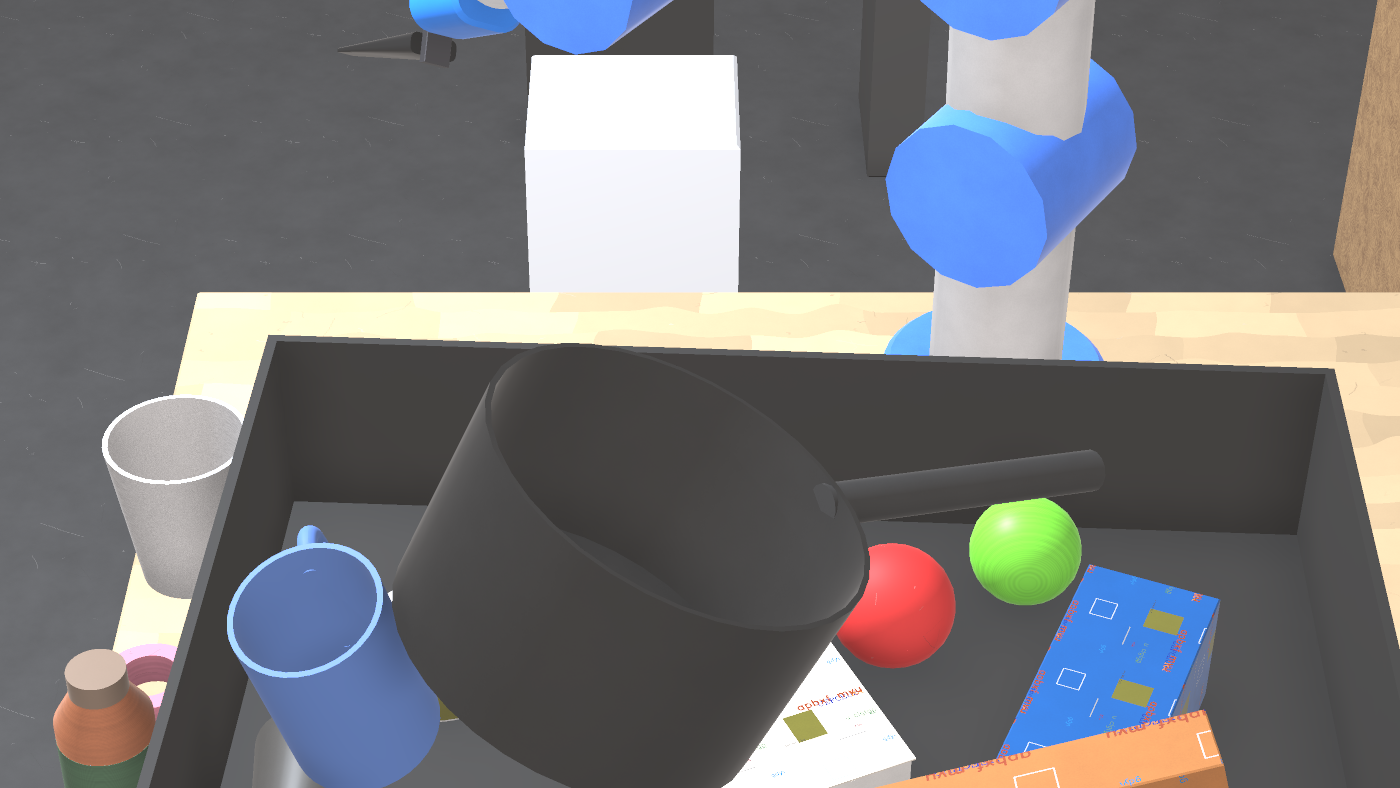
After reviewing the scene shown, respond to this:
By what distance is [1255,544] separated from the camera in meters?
1.596

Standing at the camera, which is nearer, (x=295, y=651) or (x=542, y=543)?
(x=542, y=543)

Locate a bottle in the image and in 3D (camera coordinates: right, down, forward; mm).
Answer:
[102, 723], at (-295, 163, 1356)

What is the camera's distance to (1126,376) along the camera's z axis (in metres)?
1.539

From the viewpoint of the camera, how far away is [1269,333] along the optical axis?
5.800 feet

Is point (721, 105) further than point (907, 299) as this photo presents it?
Yes

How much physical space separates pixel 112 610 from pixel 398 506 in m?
1.145

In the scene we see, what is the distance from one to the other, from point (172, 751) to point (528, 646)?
8.23 inches

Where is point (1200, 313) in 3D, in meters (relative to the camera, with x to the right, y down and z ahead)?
(0.325, -0.052, 1.785)

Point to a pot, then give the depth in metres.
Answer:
(670, 528), 1.402 metres

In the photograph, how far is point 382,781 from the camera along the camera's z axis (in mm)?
1337

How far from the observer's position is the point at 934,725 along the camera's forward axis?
1.474m

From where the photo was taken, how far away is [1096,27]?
3.609 meters

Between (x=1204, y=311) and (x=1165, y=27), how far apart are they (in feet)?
6.215

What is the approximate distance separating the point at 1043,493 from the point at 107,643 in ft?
4.774

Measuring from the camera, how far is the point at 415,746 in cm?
133.7

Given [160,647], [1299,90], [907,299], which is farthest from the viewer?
[1299,90]

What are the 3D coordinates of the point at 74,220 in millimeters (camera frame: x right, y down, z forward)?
(-736, -204, 3230)

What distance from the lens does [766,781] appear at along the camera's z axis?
4.585ft
